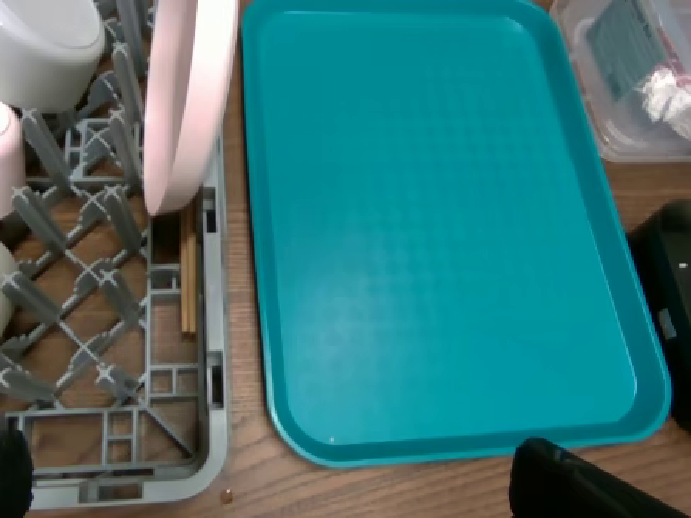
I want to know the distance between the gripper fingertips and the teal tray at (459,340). 12.5 inches
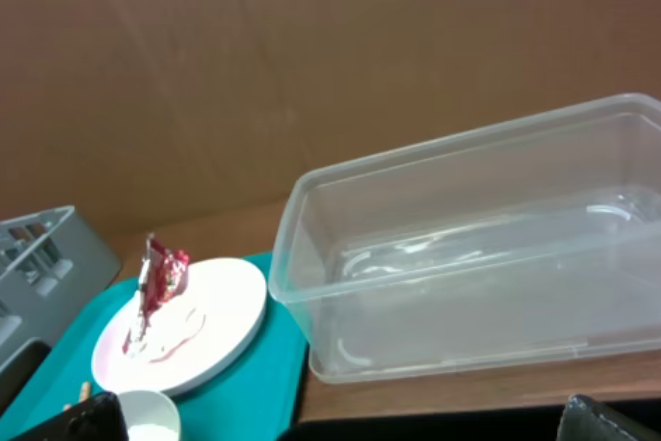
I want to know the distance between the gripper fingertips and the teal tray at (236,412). 12.0 inches
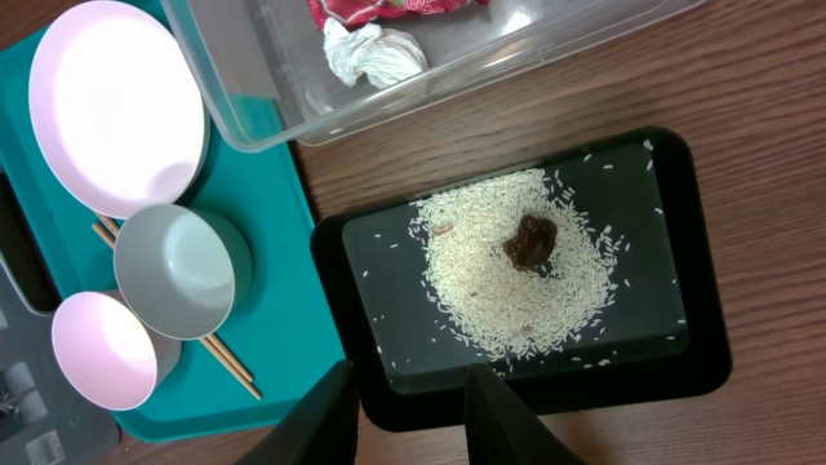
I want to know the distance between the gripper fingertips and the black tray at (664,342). 11.9 inches
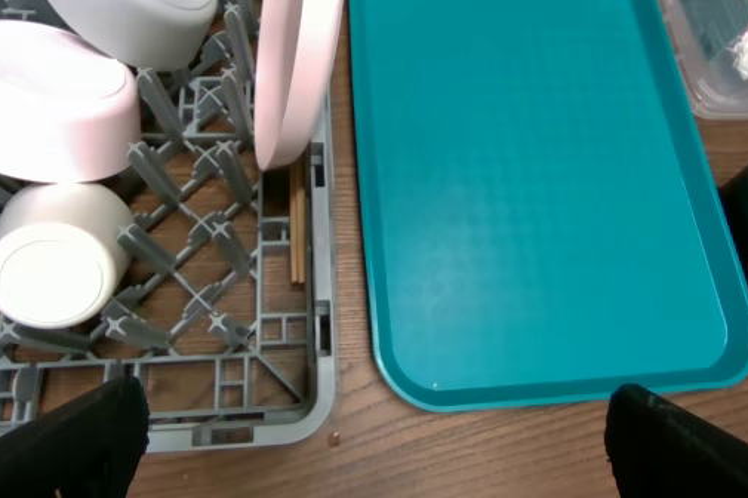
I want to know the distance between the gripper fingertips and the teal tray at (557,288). 12.5 inches
